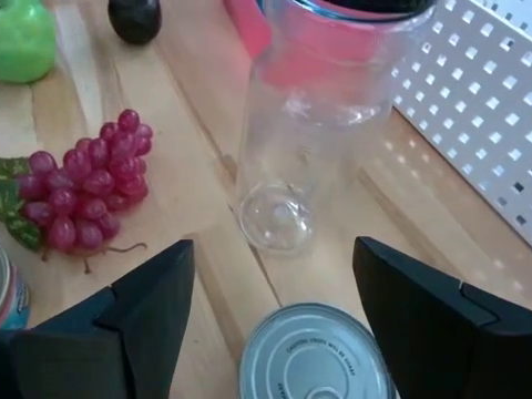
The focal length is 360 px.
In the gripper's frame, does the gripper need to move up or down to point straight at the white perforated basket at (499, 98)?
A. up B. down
A. up
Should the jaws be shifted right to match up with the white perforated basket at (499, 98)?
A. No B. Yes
B. Yes
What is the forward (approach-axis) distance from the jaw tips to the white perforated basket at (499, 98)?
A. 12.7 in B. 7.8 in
B. 7.8 in
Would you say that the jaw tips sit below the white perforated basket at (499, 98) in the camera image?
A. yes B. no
A. yes
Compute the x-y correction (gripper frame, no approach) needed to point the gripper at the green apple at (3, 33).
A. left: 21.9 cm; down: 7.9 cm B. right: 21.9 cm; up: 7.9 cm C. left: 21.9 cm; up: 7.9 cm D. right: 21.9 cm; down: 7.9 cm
C. left: 21.9 cm; up: 7.9 cm
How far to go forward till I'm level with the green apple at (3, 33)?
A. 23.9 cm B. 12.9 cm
A. 23.9 cm
